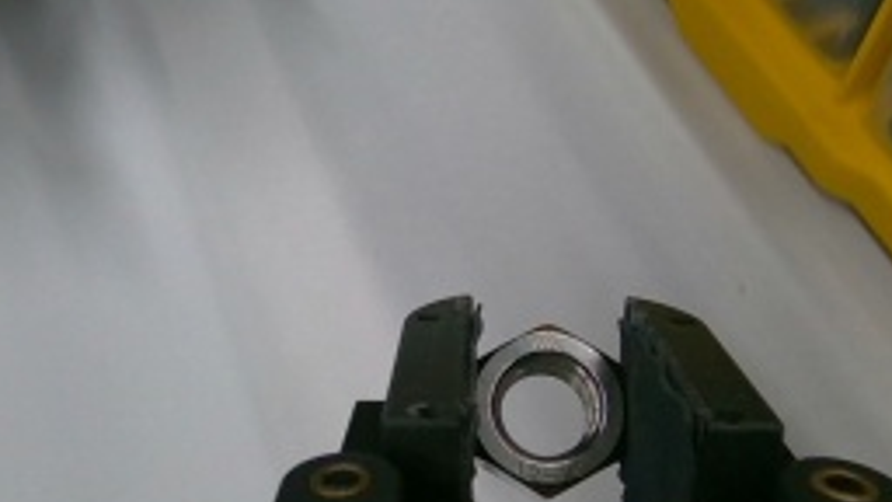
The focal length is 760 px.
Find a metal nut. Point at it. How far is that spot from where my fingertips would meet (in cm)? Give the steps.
Where the fingertips would meet: pixel (532, 347), depth ≈ 11.2 cm
Metal nut: pixel (548, 350), depth ≈ 9.7 cm
Forward = object depth − fingertip depth = 9.7 − 11.2 = -1.5 cm
Right of the fingertips ≈ 0.1 cm
Down from the fingertips ≈ -0.1 cm
Straight-line distance = √(forward² + right² + down²) = √((-1.5)² + 0.1² + (-0.1)²) = 1.5 cm
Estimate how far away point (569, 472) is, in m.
0.092
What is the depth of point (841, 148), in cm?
19.8
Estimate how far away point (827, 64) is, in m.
0.204
